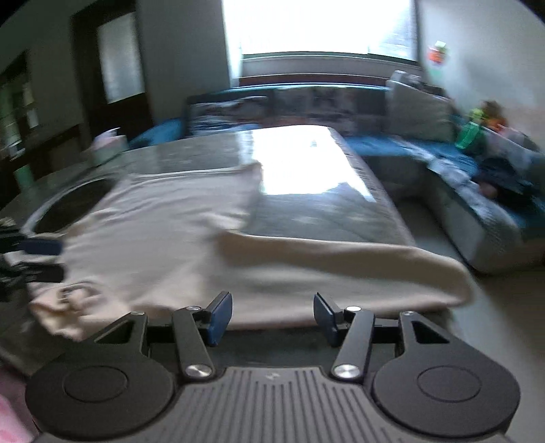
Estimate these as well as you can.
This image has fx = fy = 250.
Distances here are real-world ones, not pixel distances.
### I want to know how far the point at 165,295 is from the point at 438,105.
2229 millimetres or so.

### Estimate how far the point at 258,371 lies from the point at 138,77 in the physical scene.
About 2885 millimetres apart.

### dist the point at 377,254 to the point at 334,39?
Roughly 2829 millimetres.

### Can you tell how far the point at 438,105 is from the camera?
Close to 1509 millimetres.

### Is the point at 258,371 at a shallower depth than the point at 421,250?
yep

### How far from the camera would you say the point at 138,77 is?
1949 millimetres or so.

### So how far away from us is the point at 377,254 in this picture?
Estimated at 214 millimetres.

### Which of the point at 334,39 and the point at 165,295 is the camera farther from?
It would be the point at 334,39.

